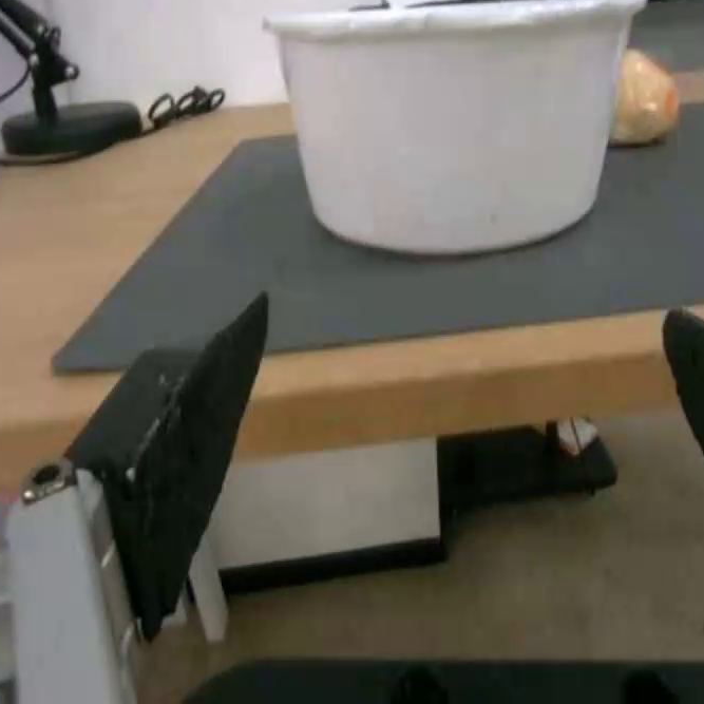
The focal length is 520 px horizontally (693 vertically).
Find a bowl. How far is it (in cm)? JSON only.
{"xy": [452, 119], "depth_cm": 23.9}
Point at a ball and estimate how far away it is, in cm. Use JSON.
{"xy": [644, 101], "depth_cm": 42.2}
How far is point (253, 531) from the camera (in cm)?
106.6
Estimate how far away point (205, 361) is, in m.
0.098
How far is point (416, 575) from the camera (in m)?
1.117
